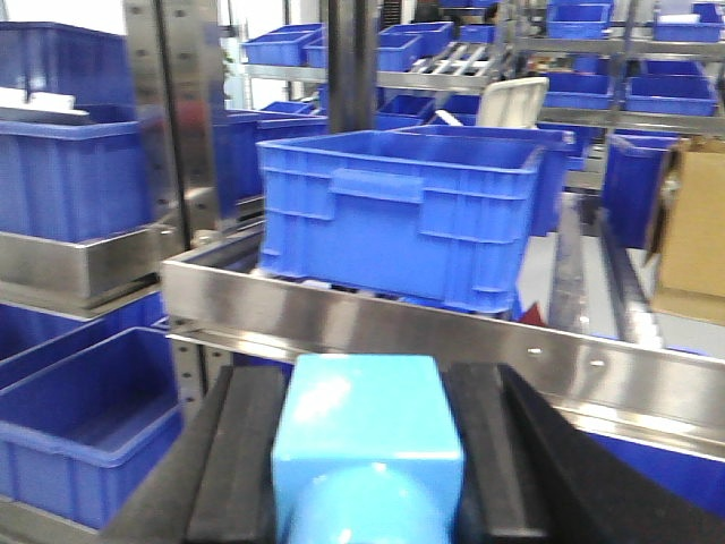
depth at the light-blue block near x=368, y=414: 9.6 centimetres
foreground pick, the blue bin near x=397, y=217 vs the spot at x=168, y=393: The blue bin near x=397, y=217
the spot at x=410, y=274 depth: 64.6 centimetres
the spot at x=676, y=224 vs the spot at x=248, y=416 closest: The spot at x=248, y=416
